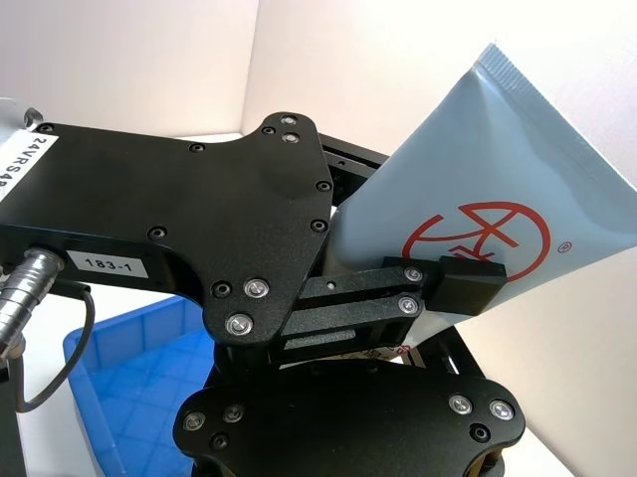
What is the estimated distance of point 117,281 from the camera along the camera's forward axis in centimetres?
11.1

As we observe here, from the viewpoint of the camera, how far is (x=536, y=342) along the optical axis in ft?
1.491

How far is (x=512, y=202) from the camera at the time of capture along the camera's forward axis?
0.328ft

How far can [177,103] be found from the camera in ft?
2.681

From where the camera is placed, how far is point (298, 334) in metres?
0.093

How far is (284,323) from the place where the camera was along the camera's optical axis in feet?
0.290

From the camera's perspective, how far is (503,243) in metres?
0.107

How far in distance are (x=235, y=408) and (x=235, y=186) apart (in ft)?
0.206

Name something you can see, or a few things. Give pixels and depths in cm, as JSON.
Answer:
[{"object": "tube", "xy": [487, 190], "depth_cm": 9.9}]

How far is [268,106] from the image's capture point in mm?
847

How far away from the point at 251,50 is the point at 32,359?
0.702m

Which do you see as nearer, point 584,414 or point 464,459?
point 464,459

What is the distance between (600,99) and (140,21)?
707mm

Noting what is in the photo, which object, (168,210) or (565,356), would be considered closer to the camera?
(168,210)

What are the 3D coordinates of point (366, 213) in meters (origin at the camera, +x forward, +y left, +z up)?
(0.118, -0.014, 0.007)

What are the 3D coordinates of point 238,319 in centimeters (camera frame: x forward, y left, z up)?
(8.6, 1.8, -1.8)

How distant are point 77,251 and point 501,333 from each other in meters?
0.504

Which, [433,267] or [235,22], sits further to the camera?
[235,22]
